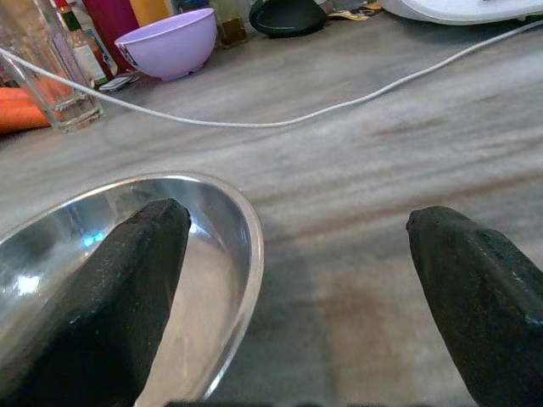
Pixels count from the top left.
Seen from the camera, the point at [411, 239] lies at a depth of 104 millimetres.
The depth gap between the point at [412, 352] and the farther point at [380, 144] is 94 millimetres.
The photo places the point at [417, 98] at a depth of 222 millimetres.
